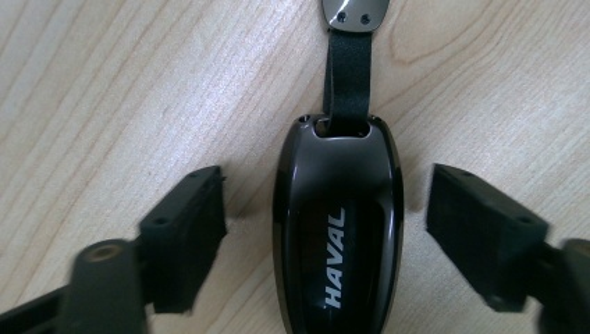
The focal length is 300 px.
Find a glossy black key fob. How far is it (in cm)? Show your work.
Position in the image: (338, 188)
Opposite edges: (274, 224), (401, 224)
Apparent span = 401 - 274 = 127 px
Actual span ≈ 3.3 cm
Distance = focal length × actual span / apparent span = 300 × 3.3 / 127 = 7.8 cm
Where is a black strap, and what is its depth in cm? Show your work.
Position in the image: (347, 86)
Opposite edges: (345, 134), (349, 33)
Apparent span = √((349 - 345)² + (134 - 33)²) = 101 px
Actual span ≈ 3.1 cm
Distance = focal length × actual span / apparent span = 300 × 3.1 / 101 = 9.2 cm
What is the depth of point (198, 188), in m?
0.076
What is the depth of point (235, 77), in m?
0.098
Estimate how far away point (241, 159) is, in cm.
10.4
